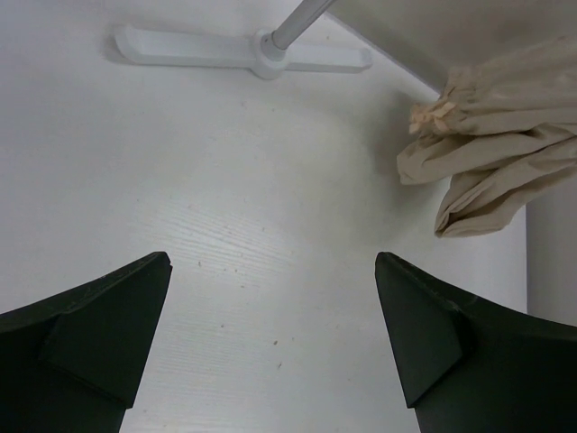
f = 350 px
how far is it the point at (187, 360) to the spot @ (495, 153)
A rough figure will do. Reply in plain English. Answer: The spot @ (495, 153) lies at a distance from the point at (187, 360) of about 43 centimeters.
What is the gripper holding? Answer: Nothing; it's empty.
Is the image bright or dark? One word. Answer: Bright
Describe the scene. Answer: Two dark gripper fingers are open above a pale, slightly marked surface. A metal pole rises from a white bar-shaped base at the top, and crumpled beige fabric is at the upper right.
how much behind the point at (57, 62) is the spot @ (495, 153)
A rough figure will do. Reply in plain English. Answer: The depth of the spot @ (495, 153) exceeds that of the point at (57, 62) by 8 centimeters.
